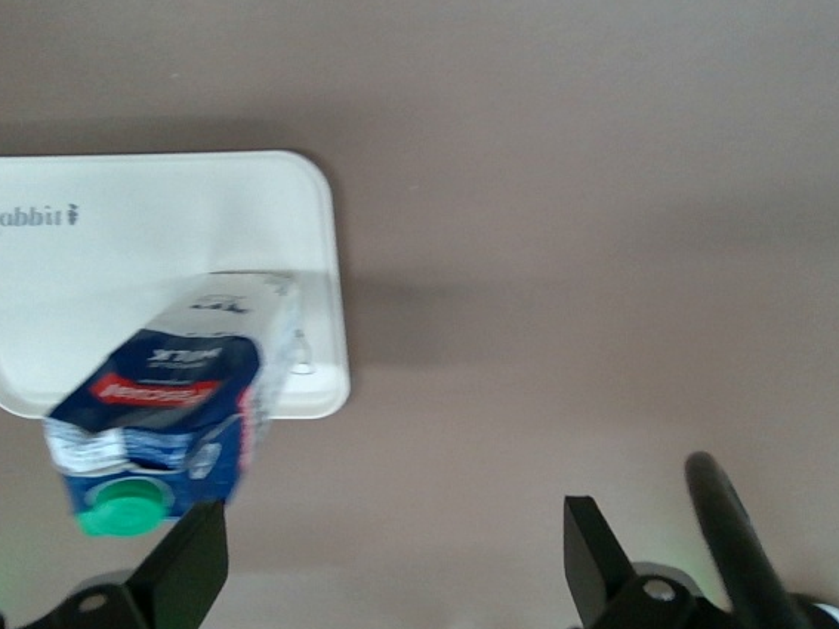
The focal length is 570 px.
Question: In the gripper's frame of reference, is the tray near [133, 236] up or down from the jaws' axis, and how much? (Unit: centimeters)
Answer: 8 cm up

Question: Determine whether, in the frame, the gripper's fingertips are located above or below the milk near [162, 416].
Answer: below

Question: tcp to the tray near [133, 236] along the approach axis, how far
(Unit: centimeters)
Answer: approx. 26 cm

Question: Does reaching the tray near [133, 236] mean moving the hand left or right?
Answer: left

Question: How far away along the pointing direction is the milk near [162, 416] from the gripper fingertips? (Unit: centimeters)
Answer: approx. 9 cm

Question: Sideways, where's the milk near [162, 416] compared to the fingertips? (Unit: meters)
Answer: 0.11 m to the left

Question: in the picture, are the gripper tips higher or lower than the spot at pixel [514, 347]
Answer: lower

